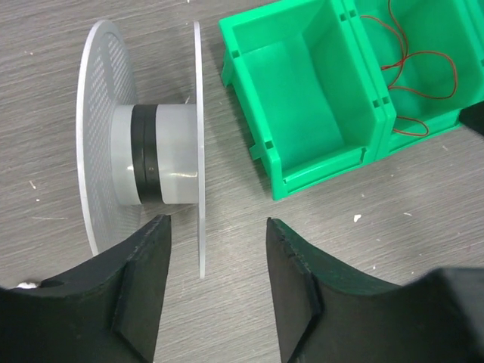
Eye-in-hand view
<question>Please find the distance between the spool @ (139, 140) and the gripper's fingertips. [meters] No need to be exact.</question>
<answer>0.11 m</answer>
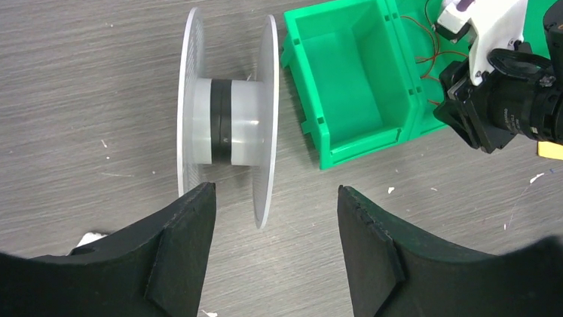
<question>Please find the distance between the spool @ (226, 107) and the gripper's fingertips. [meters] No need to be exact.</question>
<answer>0.14 m</answer>
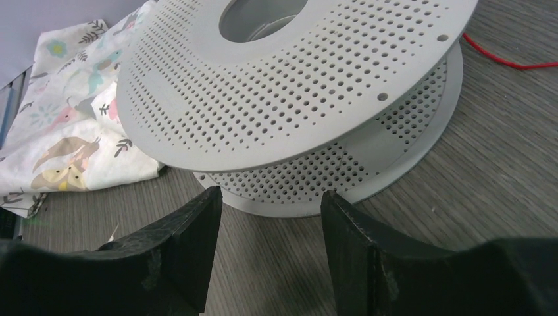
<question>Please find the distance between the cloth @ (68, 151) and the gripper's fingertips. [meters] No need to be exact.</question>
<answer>0.20 m</answer>
